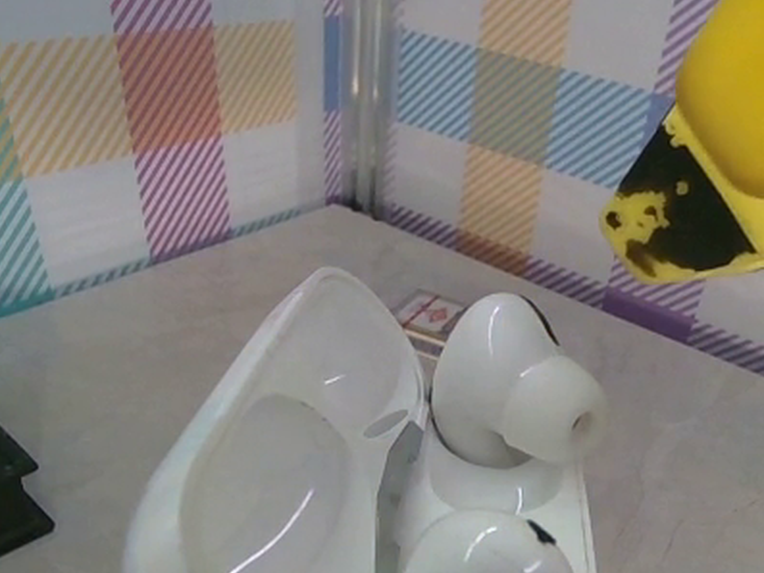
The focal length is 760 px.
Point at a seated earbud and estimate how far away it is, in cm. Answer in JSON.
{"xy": [514, 400], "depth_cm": 8.4}
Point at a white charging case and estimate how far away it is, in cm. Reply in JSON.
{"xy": [262, 564], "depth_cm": 5.4}
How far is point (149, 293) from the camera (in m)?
0.578
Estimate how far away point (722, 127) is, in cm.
6.7
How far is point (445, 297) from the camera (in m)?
0.586
